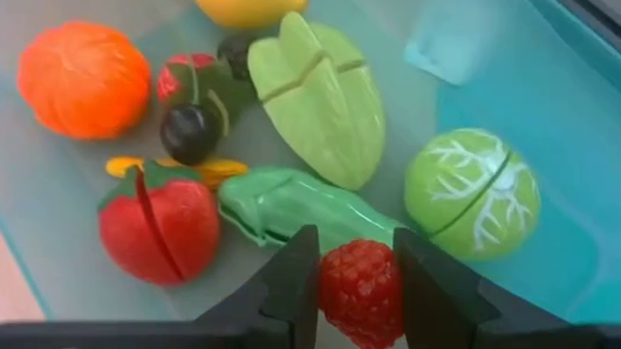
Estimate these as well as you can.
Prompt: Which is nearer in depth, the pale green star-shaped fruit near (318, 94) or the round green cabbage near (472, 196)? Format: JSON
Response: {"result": "round green cabbage"}

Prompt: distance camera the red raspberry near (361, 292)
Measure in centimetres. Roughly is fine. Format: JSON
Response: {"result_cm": 9}

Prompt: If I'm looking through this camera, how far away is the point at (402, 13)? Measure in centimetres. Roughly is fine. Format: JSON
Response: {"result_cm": 21}

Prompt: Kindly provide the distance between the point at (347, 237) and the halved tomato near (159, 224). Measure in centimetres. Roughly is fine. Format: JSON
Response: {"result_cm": 7}

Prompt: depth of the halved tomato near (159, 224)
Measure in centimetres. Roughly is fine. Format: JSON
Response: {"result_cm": 14}

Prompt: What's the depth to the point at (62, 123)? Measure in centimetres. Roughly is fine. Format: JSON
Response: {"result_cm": 16}

